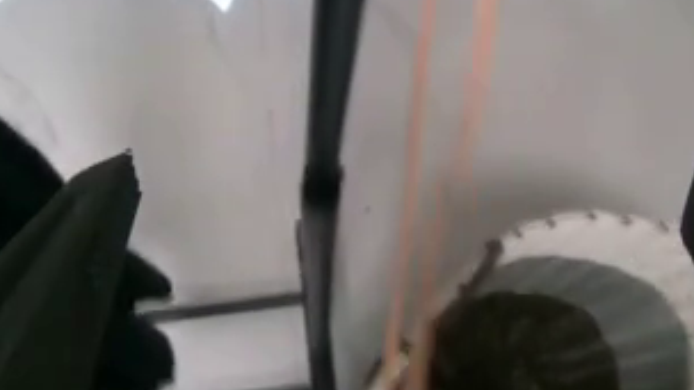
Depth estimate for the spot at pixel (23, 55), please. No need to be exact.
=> approx. 124 cm
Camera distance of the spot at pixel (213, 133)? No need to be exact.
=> approx. 122 cm
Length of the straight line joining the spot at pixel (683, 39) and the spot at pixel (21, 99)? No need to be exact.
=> approx. 117 cm
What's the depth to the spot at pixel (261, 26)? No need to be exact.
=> approx. 129 cm
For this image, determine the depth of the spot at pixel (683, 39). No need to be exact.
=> approx. 134 cm
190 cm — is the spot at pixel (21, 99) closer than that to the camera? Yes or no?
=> yes
